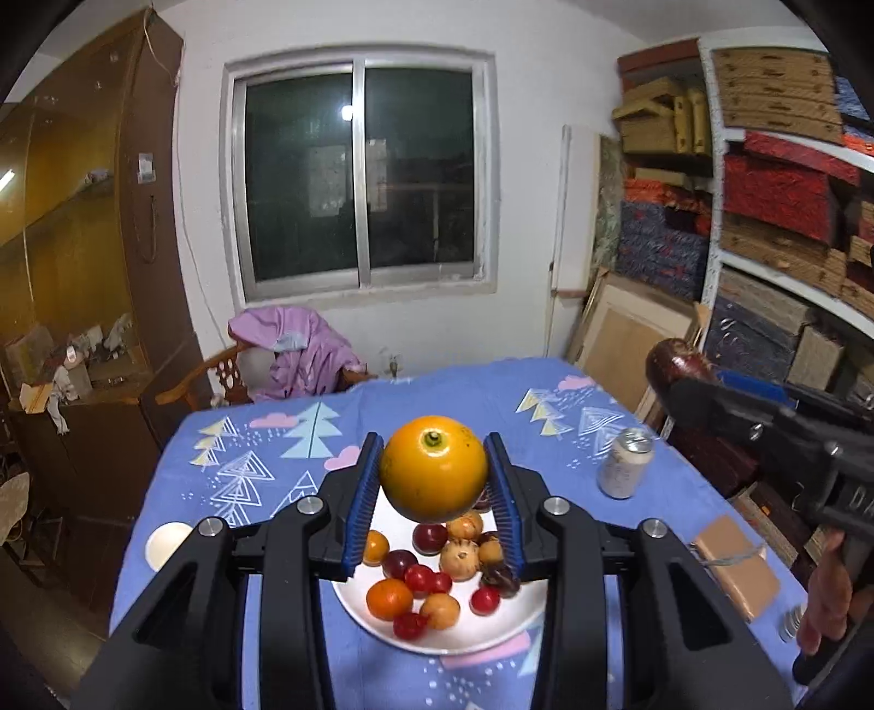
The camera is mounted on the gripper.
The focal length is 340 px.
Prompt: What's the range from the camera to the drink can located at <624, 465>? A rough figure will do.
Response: 38 cm

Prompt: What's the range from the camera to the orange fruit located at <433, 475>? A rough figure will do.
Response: 10 cm

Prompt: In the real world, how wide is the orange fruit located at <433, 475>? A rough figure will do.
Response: 4 cm

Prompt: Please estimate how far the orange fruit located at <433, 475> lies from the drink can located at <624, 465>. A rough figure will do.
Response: 39 cm

